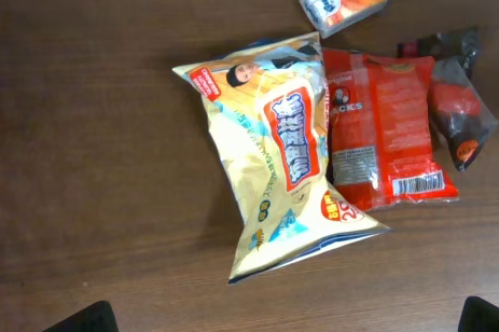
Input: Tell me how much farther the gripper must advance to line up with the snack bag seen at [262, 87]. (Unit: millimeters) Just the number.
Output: 224
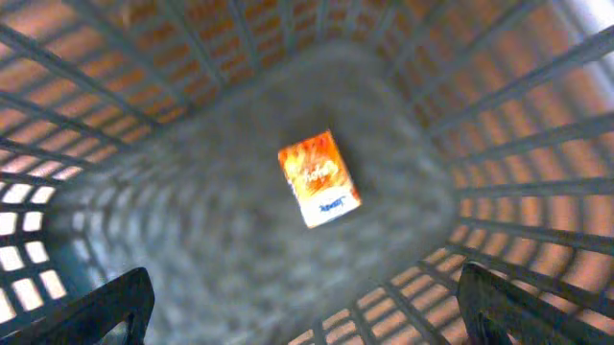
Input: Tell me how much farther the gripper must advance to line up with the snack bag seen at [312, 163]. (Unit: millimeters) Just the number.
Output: 182
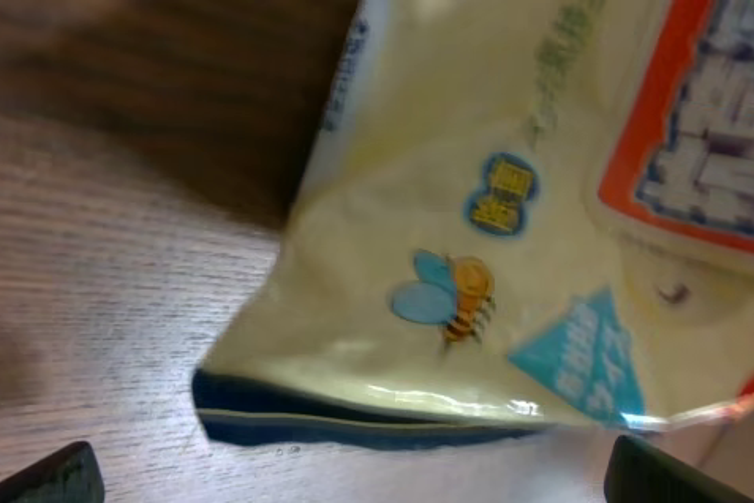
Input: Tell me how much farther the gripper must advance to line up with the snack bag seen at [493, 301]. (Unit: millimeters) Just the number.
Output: 19
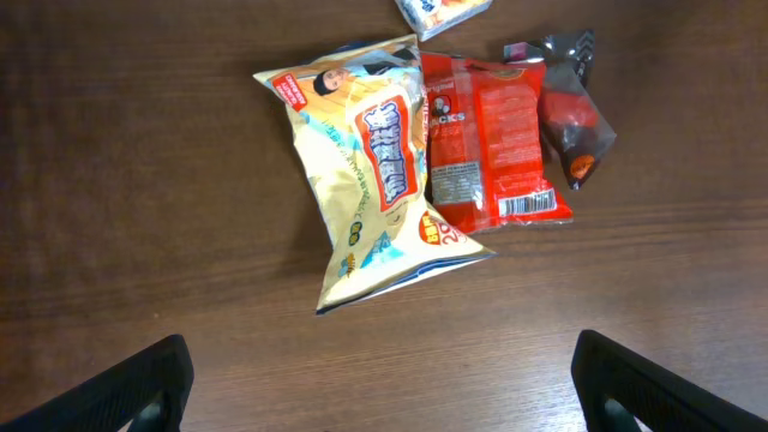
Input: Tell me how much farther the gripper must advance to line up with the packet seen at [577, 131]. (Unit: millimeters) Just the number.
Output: 257
